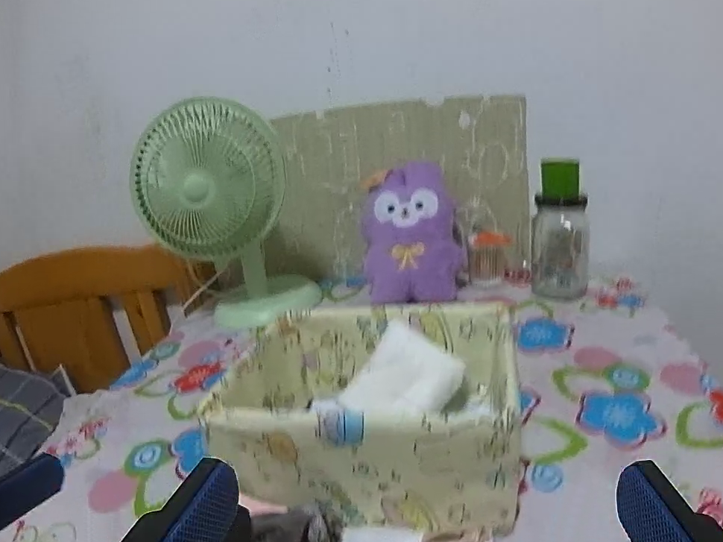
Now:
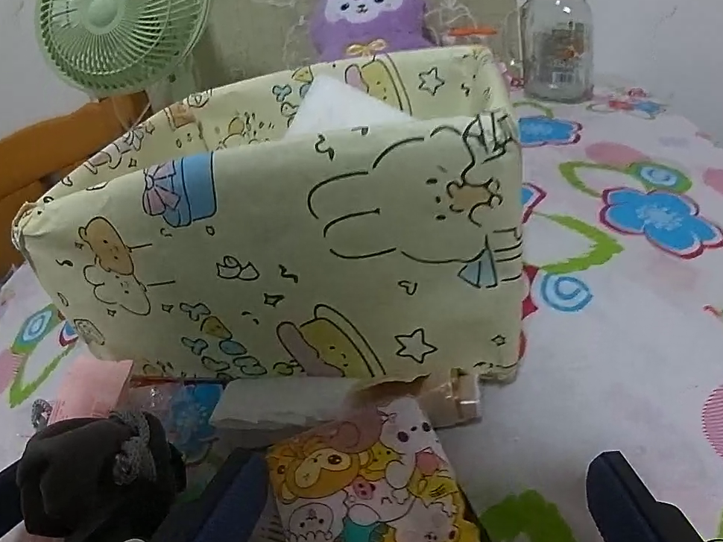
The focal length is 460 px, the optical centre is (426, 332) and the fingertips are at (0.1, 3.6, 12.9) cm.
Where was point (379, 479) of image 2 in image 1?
out of view
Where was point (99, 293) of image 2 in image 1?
[262, 467]
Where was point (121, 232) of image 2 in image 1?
[296, 442]
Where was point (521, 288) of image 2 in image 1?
[519, 477]
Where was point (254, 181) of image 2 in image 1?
[387, 434]
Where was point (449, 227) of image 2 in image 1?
[483, 462]
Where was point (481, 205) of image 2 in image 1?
[499, 455]
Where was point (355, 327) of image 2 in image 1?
[427, 504]
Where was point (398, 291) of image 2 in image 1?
[453, 488]
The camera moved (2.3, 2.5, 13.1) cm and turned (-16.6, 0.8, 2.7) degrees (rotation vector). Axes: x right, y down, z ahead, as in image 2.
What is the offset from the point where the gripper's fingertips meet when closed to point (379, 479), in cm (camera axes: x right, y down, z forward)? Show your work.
Same point in image 1: out of view, so can't triangulate
Depth: about 11.8 cm
Right of the camera: about -1.3 cm
Down from the camera: about 3.9 cm
From the fingertips = (right, down, depth) - fingertips = (-1.3, 3.9, 11.8) - (0.1, 3.6, 12.9) = (-1.4, 0.3, -1.1) cm
Would the fingertips close on that exact spot? yes
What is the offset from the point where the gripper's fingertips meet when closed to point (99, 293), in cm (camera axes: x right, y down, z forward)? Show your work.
Same point in image 1: (262, 467)
Lens distortion: too large to triangulate
Depth: about 14.4 cm
Right of the camera: about -12.6 cm
Down from the camera: about -1.5 cm
From the fingertips = (right, down, depth) - fingertips = (-12.6, -1.5, 14.4) - (0.1, 3.6, 12.9) = (-12.7, -5.1, 1.5) cm
Would the fingertips close on that exact spot? no
